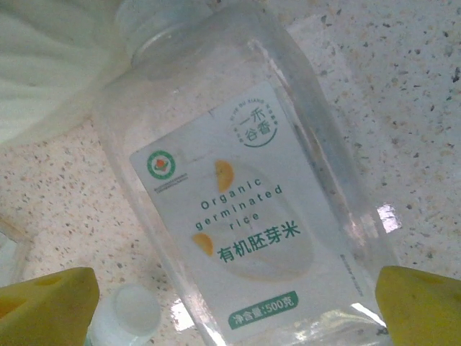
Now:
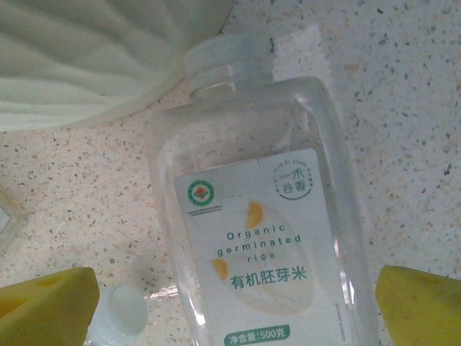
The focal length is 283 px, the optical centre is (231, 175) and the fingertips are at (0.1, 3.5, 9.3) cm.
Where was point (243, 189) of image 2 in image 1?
[203, 149]
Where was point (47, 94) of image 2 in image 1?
out of view
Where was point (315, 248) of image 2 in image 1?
[300, 196]
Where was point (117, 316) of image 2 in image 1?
[124, 315]
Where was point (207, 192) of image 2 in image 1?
[167, 162]
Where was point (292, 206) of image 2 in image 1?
[261, 153]
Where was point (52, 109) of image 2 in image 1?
out of view
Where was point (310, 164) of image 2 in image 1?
[268, 99]
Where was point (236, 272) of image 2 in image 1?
[222, 243]
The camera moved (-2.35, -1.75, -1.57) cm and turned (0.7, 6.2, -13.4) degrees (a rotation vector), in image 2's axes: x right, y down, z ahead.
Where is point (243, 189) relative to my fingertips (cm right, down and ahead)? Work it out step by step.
Match in image 1: (203, 149)
Lens distortion: small
Corrected for the turn = (203, 149) rotated by (-0.7, -6.2, 13.4) degrees = (178, 143)
Shift in x = 178 - 243 = -65 px
Pixels from centre = 178 - 231 = -53 px
Depth = (focal length * move right - pixels from centre * move ahead) / shift = (283 * (-2.35) - (-53) * (-1.57)) / (-65) = (-665.05 - 83.21) / (-65) = -748.26 / (-65) = 11.5 cm
Right of the camera = (x - centre x) * depth / focal length = (243 - 231) * 11.5 / 283 = 0.5 cm
Down from the camera = (y - centre y) * depth / focal length = (189 - 175) * 11.5 / 283 = 0.6 cm
From the fingertips = (right, down, depth) - fingertips = (0.5, 0.6, 11.5) - (0.1, 3.5, 9.3) = (0.4, -2.9, 2.2) cm
Between the fingers? no
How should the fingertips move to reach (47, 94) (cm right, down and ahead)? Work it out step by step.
Match in image 1: out of view, so can't triangulate
Estimated depth ≈ 9.2 cm
Right of the camera ≈ -6.1 cm
Down from the camera ≈ -2.7 cm
From the fingertips = (right, down, depth) - fingertips = (-6.1, -2.7, 9.2) - (0.1, 3.5, 9.3) = (-6.2, -6.2, -0.1) cm
Between the fingers? no
